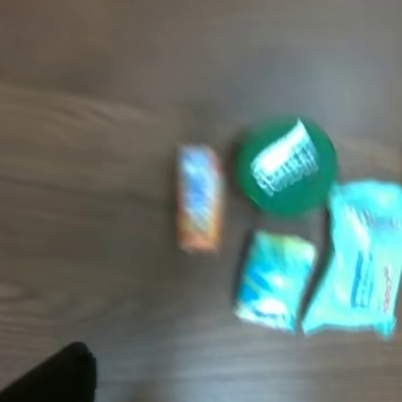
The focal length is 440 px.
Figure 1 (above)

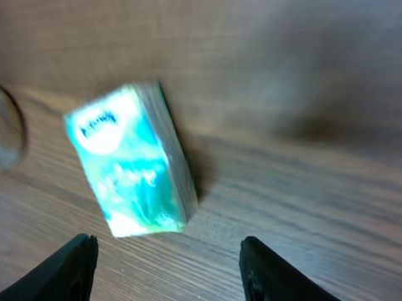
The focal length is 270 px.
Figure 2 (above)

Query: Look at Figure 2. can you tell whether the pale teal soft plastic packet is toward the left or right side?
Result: left
